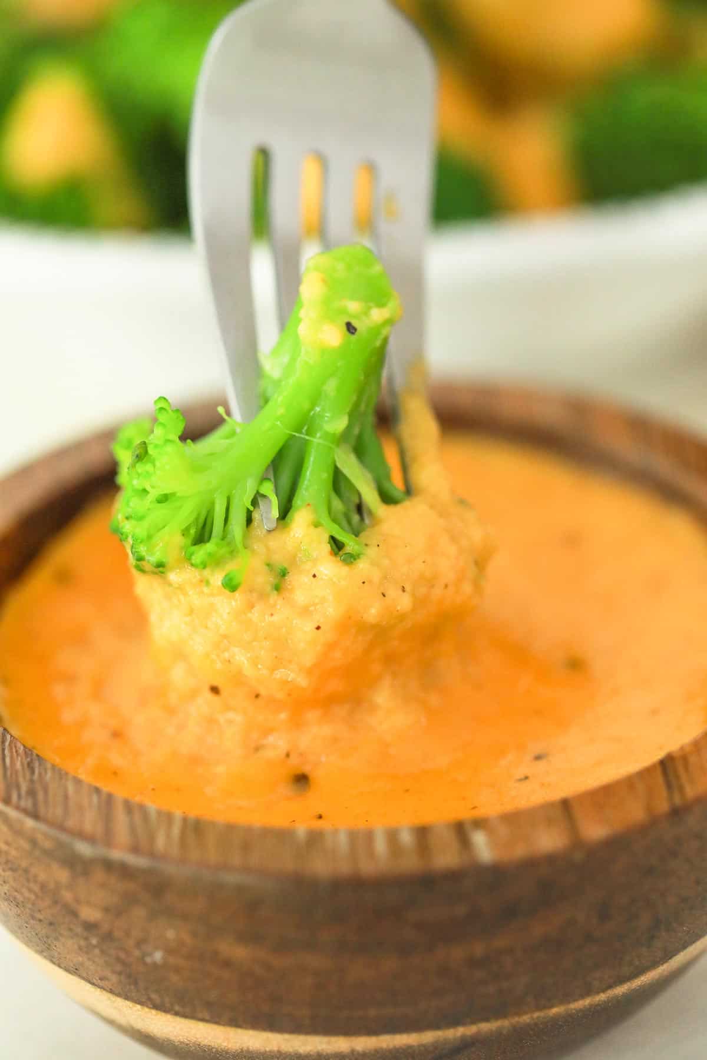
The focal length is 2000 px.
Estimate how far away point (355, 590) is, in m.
0.199
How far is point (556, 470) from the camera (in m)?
0.256
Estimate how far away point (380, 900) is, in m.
0.177
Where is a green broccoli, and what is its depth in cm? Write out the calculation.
Pixel: (278, 437)
Opposite edges: (144, 570), (395, 297)
Apparent size = √((395 - 144)² + (570 - 297)²) = 371 px
Real size ≈ 3.8 cm
Distance = focal length · real size / apparent size = 2000 · 3.8 / 371 = 20.5 cm
